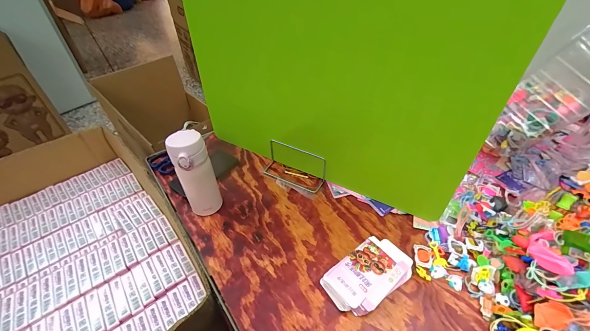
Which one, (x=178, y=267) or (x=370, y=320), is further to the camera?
(x=178, y=267)

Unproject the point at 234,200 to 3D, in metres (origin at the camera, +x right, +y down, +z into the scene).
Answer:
(-0.140, 0.082, 0.639)

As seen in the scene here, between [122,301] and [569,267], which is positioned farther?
[122,301]

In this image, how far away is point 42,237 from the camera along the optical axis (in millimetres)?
723

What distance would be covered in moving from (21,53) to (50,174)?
714 mm

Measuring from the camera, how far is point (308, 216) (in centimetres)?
60.6

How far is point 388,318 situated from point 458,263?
17.4cm

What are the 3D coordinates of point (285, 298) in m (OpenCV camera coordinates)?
(-0.017, 0.231, 0.479)

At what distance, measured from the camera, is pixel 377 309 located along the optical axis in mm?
464

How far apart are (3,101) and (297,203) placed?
1.743 meters

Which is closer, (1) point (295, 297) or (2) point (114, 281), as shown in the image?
(1) point (295, 297)

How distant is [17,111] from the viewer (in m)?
1.542

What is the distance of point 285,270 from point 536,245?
442 millimetres

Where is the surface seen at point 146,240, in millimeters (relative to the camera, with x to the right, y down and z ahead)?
(-339, 170, 630)

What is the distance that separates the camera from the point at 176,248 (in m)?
0.613

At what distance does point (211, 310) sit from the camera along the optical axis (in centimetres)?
49.3

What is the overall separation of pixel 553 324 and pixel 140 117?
1226mm

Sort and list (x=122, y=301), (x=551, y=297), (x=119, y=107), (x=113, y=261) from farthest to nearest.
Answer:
(x=119, y=107), (x=113, y=261), (x=122, y=301), (x=551, y=297)

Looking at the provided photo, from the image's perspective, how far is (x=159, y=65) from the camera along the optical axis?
107.7 centimetres

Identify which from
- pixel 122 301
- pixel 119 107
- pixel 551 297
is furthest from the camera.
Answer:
pixel 119 107

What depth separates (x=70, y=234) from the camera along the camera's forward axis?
732 mm

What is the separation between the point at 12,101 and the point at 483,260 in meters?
2.105

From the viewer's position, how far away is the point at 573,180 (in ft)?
1.679
